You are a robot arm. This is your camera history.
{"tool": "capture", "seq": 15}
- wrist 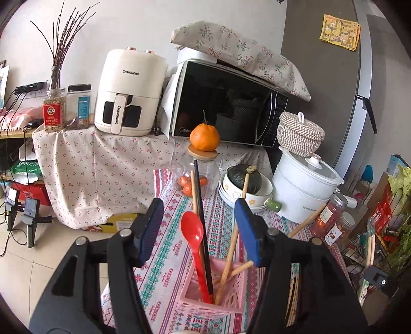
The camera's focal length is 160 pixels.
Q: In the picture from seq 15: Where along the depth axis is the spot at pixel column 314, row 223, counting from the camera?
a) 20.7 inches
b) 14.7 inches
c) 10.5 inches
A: b)
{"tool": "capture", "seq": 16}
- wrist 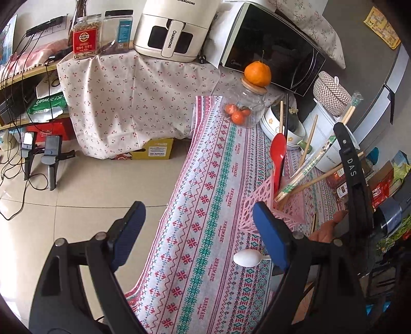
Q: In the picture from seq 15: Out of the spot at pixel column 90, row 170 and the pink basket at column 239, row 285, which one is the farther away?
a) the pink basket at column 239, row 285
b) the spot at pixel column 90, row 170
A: b)
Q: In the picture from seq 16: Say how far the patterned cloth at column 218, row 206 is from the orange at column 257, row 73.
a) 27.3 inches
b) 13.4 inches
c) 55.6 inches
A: b)
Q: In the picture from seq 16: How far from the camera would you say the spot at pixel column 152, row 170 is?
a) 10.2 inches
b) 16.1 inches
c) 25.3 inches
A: c)
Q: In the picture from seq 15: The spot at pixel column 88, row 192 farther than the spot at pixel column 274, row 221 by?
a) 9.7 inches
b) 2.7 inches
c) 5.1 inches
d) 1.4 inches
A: b)
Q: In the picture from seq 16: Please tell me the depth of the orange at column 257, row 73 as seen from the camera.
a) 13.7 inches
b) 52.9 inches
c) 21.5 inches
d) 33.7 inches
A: a)
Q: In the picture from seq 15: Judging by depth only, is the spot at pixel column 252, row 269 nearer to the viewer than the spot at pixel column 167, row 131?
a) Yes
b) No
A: a)
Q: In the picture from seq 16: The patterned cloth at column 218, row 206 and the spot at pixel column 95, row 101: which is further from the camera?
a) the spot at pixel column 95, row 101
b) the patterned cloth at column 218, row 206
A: a)
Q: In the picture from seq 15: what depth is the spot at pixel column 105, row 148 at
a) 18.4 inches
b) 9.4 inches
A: a)
